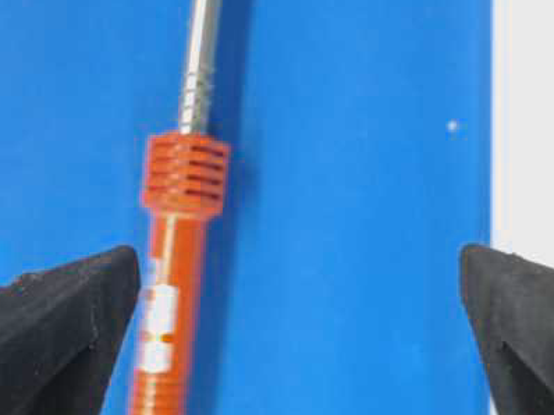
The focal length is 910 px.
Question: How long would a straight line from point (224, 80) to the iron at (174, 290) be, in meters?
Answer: Around 0.072 m.

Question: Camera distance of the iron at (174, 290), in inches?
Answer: Roughly 10.3 in.

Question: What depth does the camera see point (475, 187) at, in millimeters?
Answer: About 294 mm from the camera.

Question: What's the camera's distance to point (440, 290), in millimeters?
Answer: Roughly 289 mm from the viewpoint.

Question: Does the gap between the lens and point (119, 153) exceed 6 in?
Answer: yep

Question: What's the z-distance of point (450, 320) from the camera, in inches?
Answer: Maybe 11.3 in.

